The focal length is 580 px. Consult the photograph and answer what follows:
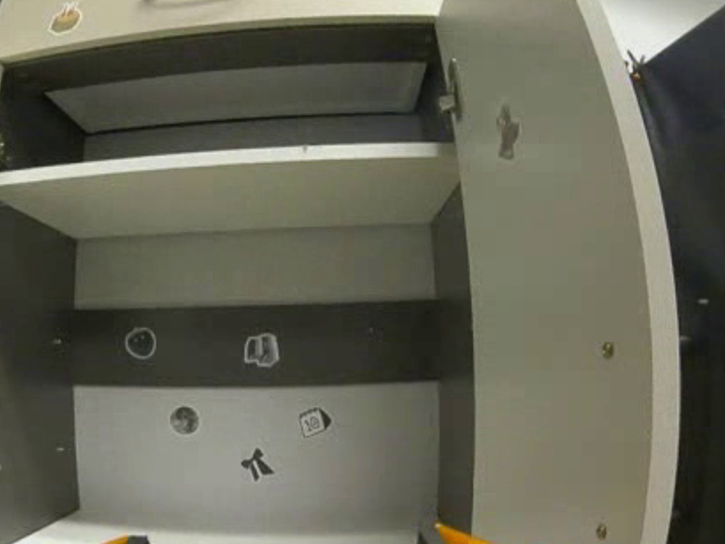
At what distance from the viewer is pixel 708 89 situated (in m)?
1.100

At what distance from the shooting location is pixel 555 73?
291mm

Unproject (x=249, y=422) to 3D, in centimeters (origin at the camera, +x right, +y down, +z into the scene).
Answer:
(-14.4, 22.3, 70.1)

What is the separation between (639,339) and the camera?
21.7 centimetres

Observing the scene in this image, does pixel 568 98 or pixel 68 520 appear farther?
pixel 68 520

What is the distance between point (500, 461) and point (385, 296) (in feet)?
1.299

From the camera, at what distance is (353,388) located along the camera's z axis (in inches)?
28.31

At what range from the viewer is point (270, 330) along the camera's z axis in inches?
28.65

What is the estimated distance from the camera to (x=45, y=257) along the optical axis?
25.01 inches

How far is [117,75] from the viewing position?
59.3 centimetres

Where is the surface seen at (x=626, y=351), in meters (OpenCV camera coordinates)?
(0.118, 0.038, 0.227)

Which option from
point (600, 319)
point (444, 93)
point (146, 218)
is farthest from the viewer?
point (146, 218)

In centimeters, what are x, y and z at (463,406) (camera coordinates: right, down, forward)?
(11.4, 16.6, 59.8)

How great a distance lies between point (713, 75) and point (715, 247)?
462 mm

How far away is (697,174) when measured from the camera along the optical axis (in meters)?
1.145

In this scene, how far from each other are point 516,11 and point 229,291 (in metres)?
0.543

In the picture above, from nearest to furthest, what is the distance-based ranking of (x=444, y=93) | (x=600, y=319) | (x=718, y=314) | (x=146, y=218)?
(x=600, y=319) → (x=444, y=93) → (x=146, y=218) → (x=718, y=314)

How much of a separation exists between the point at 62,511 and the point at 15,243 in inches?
15.85

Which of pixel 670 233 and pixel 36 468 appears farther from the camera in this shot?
pixel 670 233

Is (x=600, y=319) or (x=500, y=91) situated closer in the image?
(x=600, y=319)

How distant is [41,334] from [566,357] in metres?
0.600

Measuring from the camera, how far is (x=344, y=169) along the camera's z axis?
54.6 cm

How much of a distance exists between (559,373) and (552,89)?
0.179m
